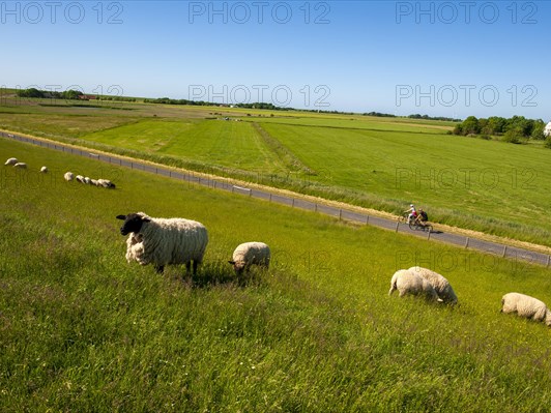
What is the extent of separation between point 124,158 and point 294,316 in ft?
205

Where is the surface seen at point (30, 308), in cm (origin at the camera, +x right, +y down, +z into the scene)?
(-370, 155, 587)

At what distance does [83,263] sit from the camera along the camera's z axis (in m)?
8.59

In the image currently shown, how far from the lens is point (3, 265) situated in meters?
7.54

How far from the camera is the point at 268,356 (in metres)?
5.57

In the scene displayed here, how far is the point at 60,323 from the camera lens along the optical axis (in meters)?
5.67

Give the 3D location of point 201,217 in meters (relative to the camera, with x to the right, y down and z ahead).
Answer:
(-5.66, 0.87, 29.23)

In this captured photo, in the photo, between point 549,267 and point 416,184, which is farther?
point 416,184

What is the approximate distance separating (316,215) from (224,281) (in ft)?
86.7

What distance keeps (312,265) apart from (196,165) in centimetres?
4425

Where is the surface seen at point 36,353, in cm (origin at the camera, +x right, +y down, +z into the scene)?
(-309, 191, 503)

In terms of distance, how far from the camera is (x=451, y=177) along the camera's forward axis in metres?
73.2

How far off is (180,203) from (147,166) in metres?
26.6

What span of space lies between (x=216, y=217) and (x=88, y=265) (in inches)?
855

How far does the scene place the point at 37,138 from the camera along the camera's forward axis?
76.5m

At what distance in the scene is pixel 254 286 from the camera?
32.1 feet

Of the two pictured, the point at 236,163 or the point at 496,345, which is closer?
the point at 496,345

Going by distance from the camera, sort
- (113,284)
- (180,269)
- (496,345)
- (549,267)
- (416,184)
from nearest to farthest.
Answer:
(113,284) < (496,345) < (180,269) < (549,267) < (416,184)

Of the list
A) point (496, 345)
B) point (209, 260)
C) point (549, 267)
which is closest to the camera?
point (496, 345)

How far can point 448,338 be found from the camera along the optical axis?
8101mm

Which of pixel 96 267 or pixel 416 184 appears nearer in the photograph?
pixel 96 267

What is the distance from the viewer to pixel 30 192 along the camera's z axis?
26.4 metres

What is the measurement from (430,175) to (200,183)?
47.6 meters
